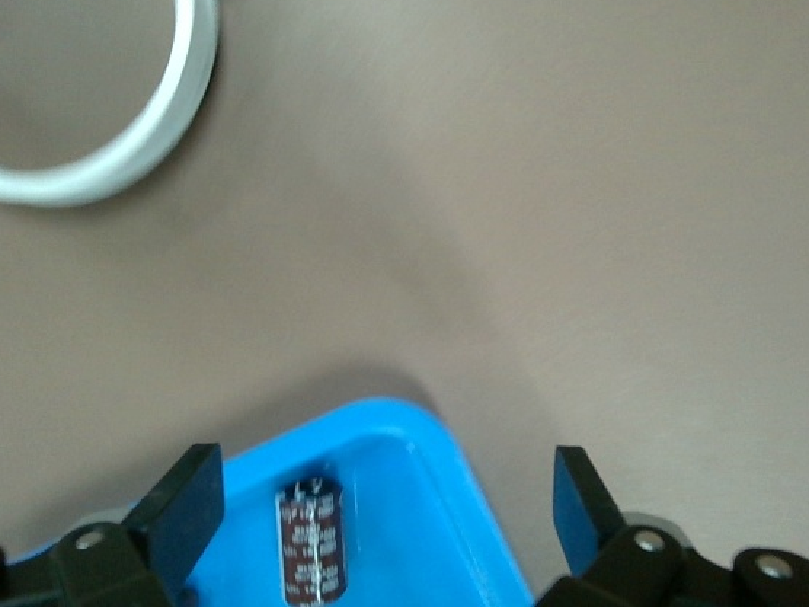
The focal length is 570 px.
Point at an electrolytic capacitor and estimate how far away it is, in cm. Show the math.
Location: (310, 542)
Edges: (279, 543), (343, 540)
Size in the image = sqrt((343 - 279)^2 + (543 - 540)^2) = 64 px
Physical size: about 2.7 cm
Depth = focal length * physical size / size in the image = 570 * 2.7 / 64 = 24.0 cm
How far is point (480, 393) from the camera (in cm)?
25.8
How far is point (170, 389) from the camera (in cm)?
26.9
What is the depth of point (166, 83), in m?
0.24
